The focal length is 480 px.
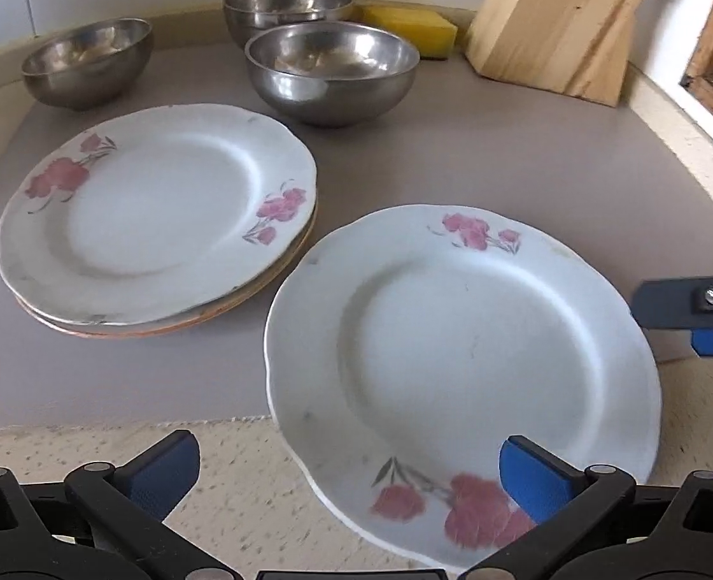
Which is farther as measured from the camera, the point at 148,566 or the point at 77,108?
the point at 77,108

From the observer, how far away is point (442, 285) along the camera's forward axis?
0.222 metres

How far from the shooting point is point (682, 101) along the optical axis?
365 mm

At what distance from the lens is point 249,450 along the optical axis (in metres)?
0.177

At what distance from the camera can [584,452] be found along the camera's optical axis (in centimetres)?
16.8

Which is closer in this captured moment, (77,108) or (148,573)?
(148,573)

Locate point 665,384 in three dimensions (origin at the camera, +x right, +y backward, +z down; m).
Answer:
(0.162, -0.206, 0.046)

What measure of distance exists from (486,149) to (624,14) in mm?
223

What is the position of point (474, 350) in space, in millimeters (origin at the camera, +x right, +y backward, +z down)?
(51, -201, 26)

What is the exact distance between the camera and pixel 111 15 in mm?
378

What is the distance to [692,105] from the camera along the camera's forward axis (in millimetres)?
352

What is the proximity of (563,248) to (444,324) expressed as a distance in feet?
0.274

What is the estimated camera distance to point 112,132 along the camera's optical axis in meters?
0.265

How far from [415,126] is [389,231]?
0.449ft

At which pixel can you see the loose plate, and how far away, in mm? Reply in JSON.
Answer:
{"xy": [463, 376], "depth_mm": 193}

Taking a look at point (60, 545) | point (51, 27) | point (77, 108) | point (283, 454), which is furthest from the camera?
point (51, 27)

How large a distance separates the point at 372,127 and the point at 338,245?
0.141 m

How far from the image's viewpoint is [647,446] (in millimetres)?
163
